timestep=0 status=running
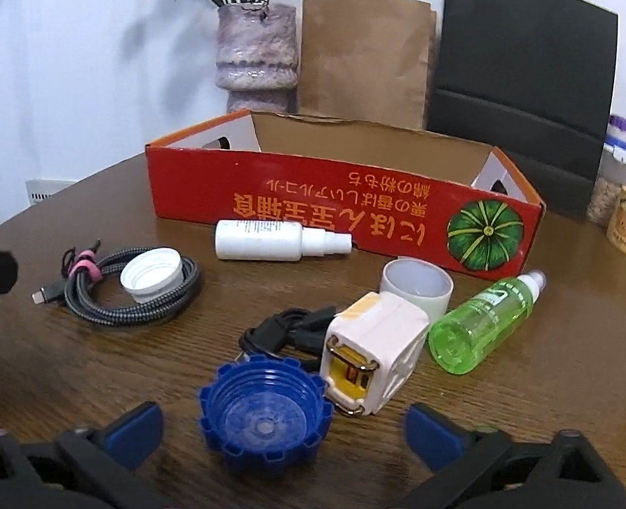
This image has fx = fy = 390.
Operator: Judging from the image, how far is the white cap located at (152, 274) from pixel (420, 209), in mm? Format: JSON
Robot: {"estimate_mm": 188}
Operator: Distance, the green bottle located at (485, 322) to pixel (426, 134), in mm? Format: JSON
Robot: {"estimate_mm": 327}
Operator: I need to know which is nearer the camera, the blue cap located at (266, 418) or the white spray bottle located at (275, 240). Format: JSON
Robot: {"estimate": "blue cap"}
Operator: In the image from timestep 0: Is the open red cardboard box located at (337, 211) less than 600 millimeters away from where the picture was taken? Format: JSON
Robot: {"estimate": true}
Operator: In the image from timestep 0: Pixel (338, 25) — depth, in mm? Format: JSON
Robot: {"estimate_mm": 529}
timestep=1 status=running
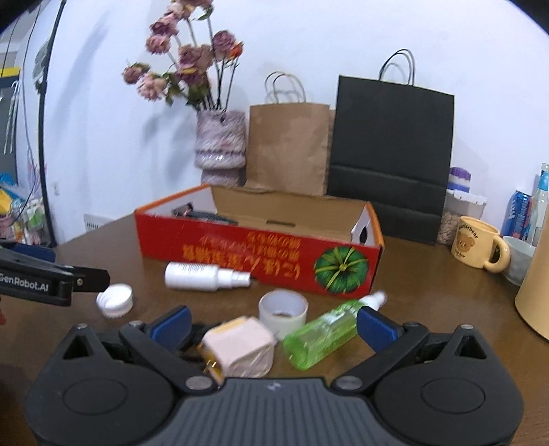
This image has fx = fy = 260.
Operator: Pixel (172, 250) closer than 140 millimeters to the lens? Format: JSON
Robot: {"estimate": false}
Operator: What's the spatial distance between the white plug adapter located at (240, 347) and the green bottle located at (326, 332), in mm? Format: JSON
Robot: {"estimate_mm": 71}
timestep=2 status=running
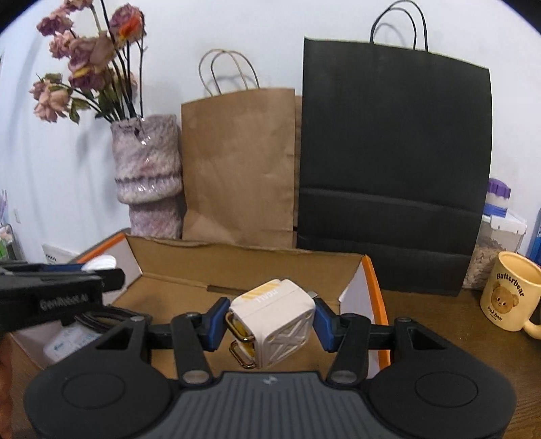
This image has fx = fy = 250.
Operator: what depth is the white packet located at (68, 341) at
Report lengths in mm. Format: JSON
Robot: {"estimate_mm": 163}
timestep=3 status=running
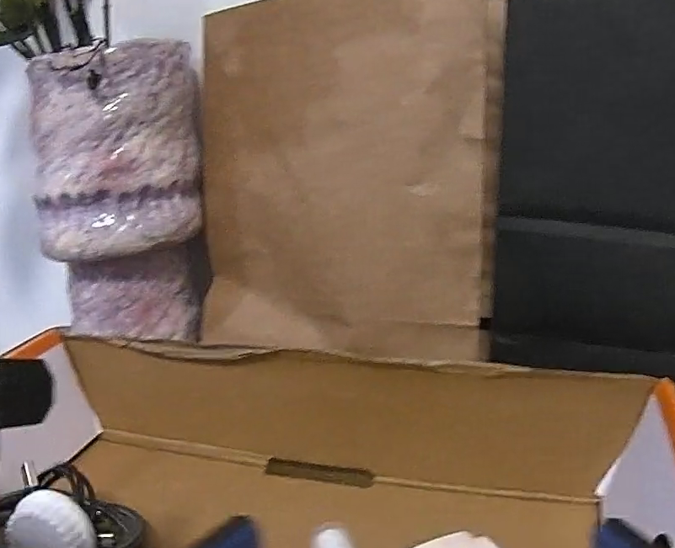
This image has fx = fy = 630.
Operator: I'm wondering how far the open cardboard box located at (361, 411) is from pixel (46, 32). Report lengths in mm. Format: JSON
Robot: {"estimate_mm": 347}
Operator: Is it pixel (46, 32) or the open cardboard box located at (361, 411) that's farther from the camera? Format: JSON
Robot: {"estimate": "pixel (46, 32)"}
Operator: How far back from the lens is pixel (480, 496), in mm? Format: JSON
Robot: {"estimate_mm": 282}
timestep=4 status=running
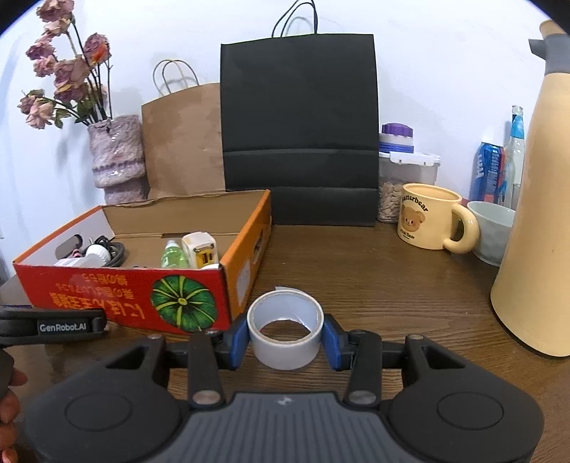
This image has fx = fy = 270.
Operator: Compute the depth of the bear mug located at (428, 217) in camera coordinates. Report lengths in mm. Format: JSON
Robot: {"estimate_mm": 322}
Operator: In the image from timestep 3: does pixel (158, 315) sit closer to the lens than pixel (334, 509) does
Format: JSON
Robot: {"estimate": false}
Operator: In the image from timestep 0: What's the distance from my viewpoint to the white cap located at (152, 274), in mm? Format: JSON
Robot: {"estimate_mm": 226}
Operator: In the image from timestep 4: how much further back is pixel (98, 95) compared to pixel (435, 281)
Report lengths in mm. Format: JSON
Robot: {"estimate_mm": 110}
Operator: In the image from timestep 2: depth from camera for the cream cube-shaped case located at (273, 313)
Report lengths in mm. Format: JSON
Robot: {"estimate_mm": 122}
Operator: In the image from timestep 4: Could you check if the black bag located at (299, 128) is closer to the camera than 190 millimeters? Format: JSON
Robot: {"estimate": false}
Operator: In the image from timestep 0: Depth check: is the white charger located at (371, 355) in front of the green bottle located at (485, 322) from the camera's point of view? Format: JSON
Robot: {"estimate": true}
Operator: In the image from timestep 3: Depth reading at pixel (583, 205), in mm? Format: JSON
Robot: {"estimate_mm": 292}
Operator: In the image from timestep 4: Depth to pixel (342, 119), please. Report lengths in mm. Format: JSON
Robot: {"estimate_mm": 356}
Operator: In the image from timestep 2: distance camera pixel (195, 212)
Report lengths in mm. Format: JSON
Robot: {"estimate_mm": 433}
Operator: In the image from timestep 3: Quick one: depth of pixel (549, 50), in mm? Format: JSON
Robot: {"estimate_mm": 283}
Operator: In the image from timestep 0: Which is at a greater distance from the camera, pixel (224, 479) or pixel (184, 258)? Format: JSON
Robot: {"estimate": "pixel (184, 258)"}
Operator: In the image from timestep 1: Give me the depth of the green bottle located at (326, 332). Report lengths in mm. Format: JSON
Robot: {"estimate_mm": 190}
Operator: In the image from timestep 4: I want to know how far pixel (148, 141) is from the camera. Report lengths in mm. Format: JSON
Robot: {"estimate_mm": 479}
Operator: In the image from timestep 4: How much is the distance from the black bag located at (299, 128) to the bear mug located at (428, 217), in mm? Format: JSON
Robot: {"estimate_mm": 231}
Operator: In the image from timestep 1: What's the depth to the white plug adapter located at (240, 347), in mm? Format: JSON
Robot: {"estimate_mm": 157}
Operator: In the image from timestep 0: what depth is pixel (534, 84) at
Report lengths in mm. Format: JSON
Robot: {"estimate_mm": 420}
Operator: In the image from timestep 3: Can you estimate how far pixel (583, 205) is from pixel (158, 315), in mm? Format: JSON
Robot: {"estimate_mm": 301}
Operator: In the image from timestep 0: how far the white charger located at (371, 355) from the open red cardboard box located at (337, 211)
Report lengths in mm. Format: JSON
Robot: {"estimate_mm": 160}
